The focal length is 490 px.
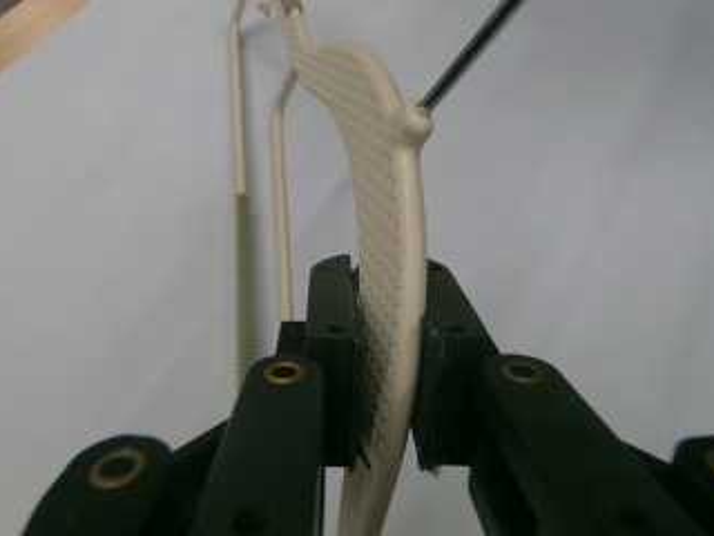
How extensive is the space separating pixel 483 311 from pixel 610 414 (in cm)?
5.2

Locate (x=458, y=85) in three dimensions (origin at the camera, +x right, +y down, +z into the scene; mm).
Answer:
(49, -89, 241)

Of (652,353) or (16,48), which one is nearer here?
(652,353)

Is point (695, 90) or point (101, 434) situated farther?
point (695, 90)

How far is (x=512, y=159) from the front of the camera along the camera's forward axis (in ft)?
0.71

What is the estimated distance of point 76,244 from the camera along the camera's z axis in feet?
0.71

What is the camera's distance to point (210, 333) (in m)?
0.19

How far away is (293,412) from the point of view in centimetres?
6.3

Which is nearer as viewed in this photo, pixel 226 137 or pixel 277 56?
pixel 226 137

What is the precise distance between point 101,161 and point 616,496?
0.846 ft

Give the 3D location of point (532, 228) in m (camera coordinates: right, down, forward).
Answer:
(0.070, -0.016, 0.200)

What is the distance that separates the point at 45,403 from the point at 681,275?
0.25 m

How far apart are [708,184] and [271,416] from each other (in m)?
0.21

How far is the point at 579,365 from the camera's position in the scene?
0.17 m

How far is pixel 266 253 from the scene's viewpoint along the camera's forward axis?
20.5cm

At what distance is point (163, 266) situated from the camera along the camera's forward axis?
0.21m

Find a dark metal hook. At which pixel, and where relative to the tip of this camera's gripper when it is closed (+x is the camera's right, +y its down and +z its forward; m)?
[471,52], offset (0.056, -0.118, 0.137)

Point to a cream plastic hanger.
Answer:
(387, 202)

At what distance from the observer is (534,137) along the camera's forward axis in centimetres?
22.2

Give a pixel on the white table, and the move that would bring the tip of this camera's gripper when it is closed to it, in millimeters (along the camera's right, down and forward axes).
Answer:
(634, 224), offset (106, -25, 83)
